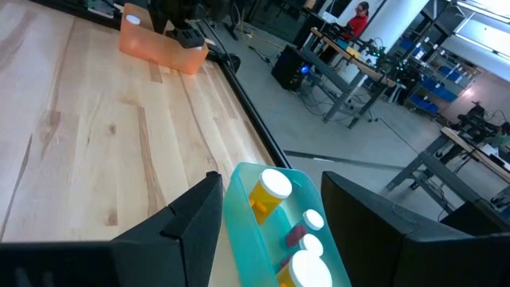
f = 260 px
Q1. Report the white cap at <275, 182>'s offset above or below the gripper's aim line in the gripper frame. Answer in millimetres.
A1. down 115

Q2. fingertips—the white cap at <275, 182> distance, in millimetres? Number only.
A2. 234

